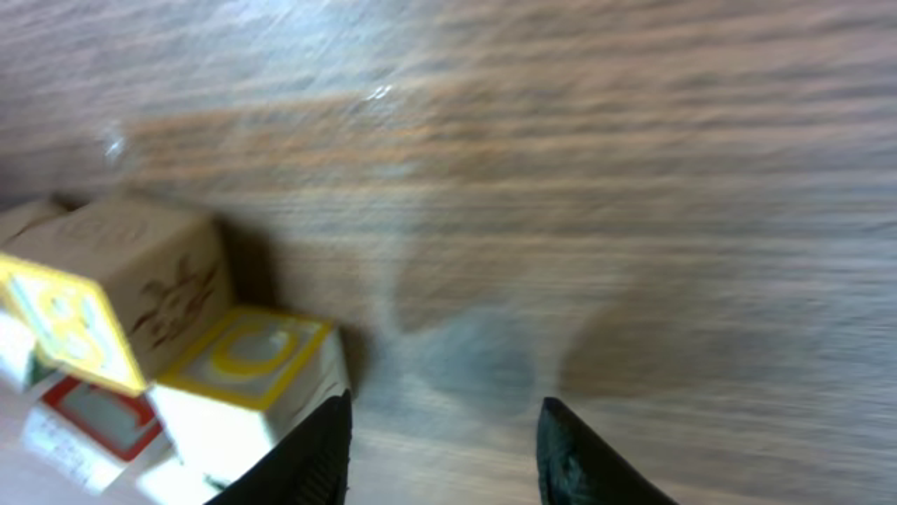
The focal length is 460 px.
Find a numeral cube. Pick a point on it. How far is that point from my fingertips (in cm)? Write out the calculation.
Where the fingertips would meet: at (443, 418), depth ≈ 9.5 cm
Numeral cube: at (91, 432), depth ≈ 12.2 cm
Ahead = object depth - fingertip depth = 12.2 - 9.5 = 2.7 cm
Right of the fingertips ≈ -9.5 cm
Down from the fingertips ≈ 1.4 cm
Total distance = √(ahead² + right² + down²) = √(2.7² + (-9.5)² + 1.4²) = 10.0 cm
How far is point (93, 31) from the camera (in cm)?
8.9
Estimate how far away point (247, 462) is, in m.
0.098
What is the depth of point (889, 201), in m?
0.063
